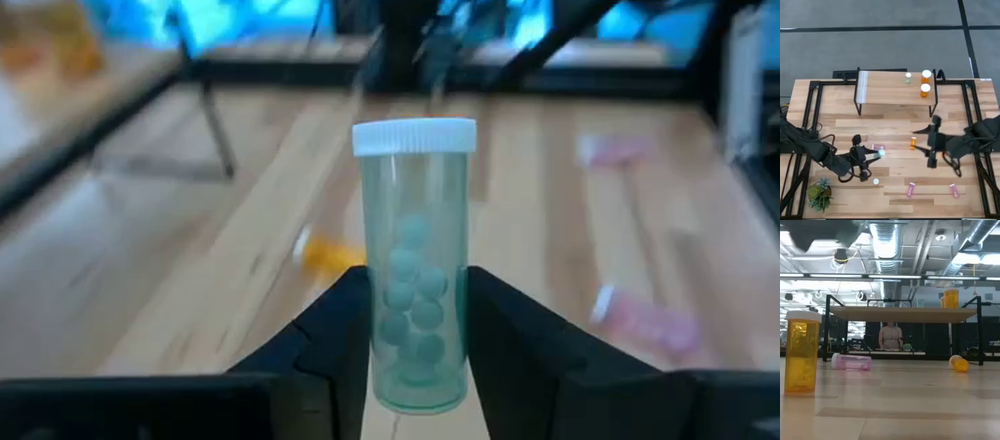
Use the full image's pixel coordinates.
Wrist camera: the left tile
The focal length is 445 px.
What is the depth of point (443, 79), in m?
0.591
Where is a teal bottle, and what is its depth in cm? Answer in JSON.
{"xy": [413, 262], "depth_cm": 8.8}
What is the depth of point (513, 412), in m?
0.074
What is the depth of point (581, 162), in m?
0.463
